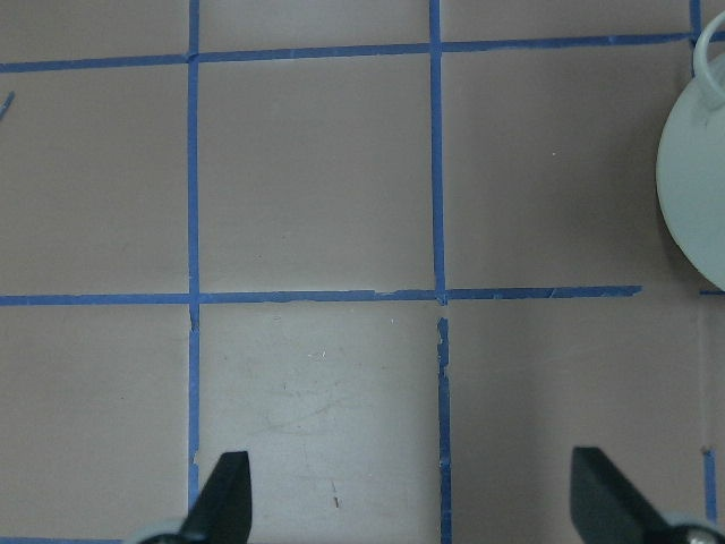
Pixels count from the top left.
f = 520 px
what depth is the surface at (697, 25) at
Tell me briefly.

The depth is 49 cm.

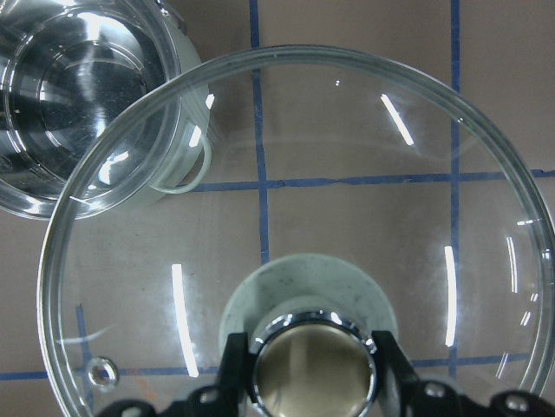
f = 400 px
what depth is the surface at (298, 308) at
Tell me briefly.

The depth is 14 cm.

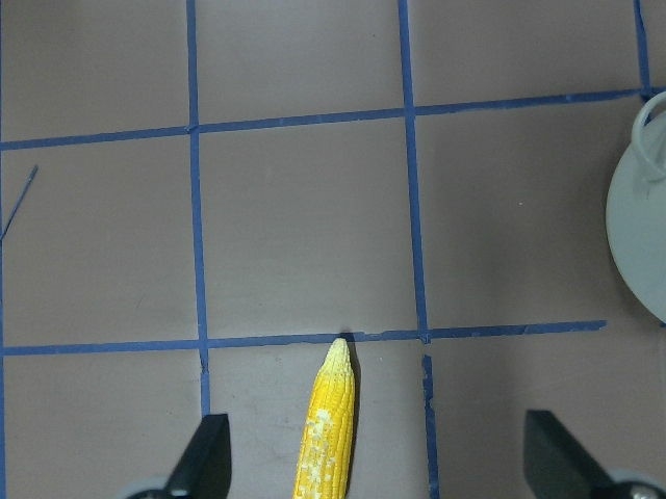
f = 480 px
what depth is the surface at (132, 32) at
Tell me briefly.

The depth is 55 cm.

